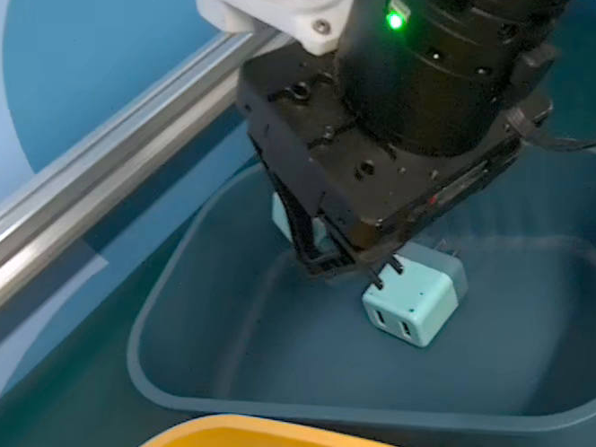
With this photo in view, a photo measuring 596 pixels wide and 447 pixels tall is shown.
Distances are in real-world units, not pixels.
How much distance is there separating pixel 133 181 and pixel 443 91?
0.288 meters

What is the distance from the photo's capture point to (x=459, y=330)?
303mm

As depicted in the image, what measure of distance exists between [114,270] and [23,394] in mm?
91

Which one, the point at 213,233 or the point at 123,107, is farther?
the point at 123,107

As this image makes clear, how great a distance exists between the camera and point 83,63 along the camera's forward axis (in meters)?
0.426

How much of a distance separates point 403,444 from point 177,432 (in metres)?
0.086

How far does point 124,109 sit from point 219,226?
0.112 meters

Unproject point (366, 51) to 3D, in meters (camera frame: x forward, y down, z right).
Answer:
(0.167, -0.044, 0.020)

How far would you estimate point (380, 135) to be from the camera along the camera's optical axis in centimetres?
17.6

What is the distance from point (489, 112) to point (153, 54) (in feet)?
1.087

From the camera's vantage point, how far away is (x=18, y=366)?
43.5 centimetres

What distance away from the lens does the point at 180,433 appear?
0.249 m

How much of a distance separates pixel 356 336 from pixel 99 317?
7.23 inches

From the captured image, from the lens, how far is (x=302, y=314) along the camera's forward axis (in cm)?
35.4

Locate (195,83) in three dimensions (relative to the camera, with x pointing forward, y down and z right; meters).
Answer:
(0.429, -0.086, -0.061)

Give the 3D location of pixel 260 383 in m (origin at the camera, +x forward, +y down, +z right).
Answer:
(0.333, 0.079, -0.015)

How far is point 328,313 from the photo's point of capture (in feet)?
1.134

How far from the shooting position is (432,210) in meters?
0.180

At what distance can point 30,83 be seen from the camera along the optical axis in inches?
16.13
